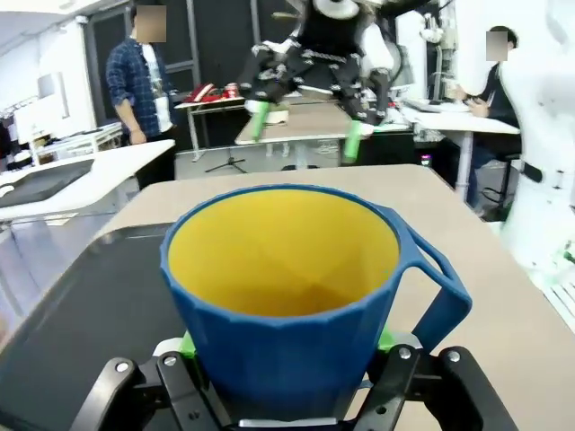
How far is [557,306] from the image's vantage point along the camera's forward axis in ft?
1.295

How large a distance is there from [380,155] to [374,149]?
5.1 cm

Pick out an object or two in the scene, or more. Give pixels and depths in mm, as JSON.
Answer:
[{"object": "mug", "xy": [288, 295], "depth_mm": 144}]

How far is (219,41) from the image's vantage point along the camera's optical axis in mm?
3920

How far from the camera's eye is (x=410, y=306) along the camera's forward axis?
0.280m

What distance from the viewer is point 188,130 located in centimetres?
428.8

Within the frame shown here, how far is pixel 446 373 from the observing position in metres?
0.086

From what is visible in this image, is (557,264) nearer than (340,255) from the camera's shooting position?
No

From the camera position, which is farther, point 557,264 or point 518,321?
point 557,264

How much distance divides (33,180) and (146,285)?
0.902m

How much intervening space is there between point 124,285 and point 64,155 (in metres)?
4.071

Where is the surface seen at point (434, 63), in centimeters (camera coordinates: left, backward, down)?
(-211.6, -396.2, -227.8)

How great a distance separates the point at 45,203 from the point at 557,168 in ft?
3.708

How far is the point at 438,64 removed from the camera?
3.967 metres

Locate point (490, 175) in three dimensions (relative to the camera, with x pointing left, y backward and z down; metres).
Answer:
(-1.915, -2.624, -0.435)

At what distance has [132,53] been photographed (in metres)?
1.601

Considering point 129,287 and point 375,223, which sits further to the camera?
point 129,287

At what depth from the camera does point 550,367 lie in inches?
7.15
